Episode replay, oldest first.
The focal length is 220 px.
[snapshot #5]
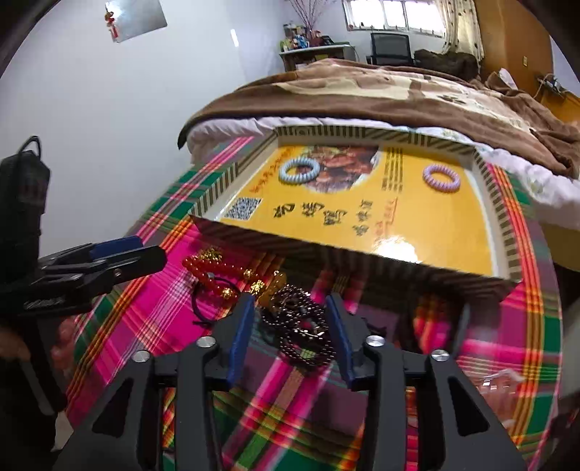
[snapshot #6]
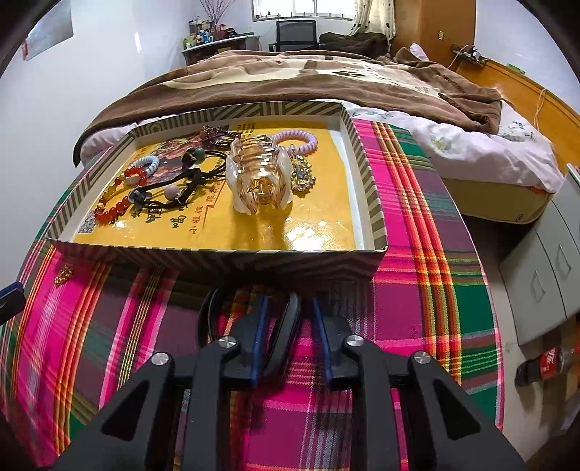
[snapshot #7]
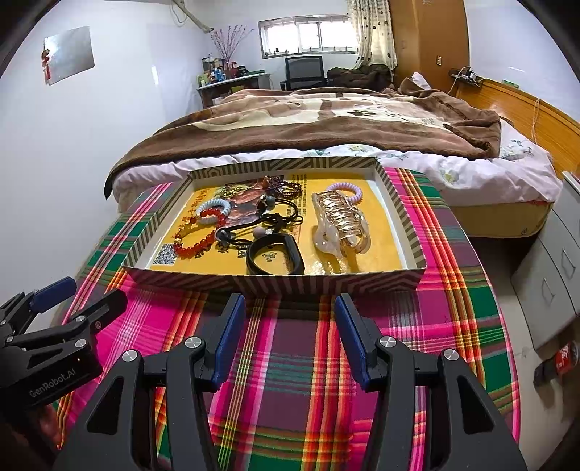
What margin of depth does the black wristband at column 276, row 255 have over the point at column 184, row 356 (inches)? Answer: 6.8 inches
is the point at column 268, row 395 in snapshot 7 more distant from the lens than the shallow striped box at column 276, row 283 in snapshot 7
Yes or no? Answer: no
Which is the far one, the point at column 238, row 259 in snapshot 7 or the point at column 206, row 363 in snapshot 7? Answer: the point at column 238, row 259 in snapshot 7
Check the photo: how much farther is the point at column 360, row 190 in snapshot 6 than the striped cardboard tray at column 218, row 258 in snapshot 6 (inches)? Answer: 2.0 inches
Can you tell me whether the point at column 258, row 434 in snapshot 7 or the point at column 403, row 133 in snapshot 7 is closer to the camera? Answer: the point at column 258, row 434 in snapshot 7
